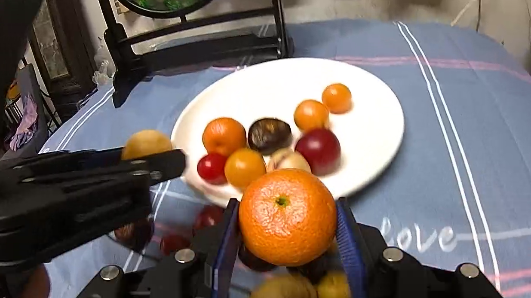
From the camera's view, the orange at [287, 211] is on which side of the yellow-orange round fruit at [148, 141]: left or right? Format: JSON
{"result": "right"}
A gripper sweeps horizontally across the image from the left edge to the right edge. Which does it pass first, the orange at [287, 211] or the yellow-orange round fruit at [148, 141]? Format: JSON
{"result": "the yellow-orange round fruit"}
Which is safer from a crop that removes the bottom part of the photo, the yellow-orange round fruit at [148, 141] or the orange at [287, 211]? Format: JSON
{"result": "the yellow-orange round fruit"}
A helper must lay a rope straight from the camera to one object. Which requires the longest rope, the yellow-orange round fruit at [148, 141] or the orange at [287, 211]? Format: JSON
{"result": "the yellow-orange round fruit"}
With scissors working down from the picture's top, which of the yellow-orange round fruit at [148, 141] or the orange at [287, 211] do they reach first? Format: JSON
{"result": "the yellow-orange round fruit"}
